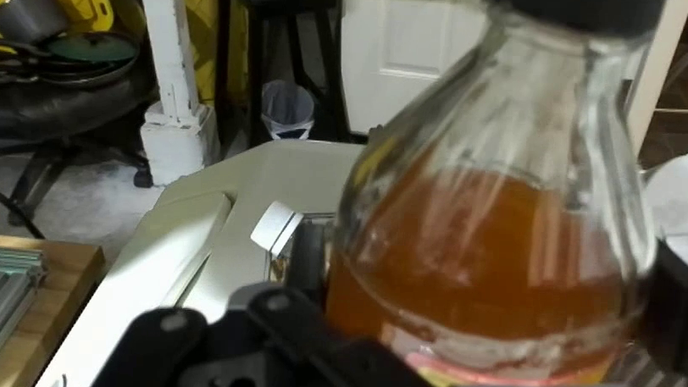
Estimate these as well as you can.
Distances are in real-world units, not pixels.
[INFO] the point at x=373, y=41 to the point at x=14, y=25 straight line: 1.00 meters
[INFO] measured depth of the point at x=472, y=3: 1.70 meters
[INFO] depth reading for the point at x=452, y=3: 1.72 meters
[INFO] nearer to lens (the point at x=14, y=25 / the point at x=164, y=136): The point at x=14, y=25
[INFO] depth reading for the point at x=472, y=363: 0.13 meters
[INFO] the point at x=472, y=363 to the point at x=164, y=136 dist: 1.95 meters
[INFO] the point at x=79, y=213 distance to camera: 1.98 meters
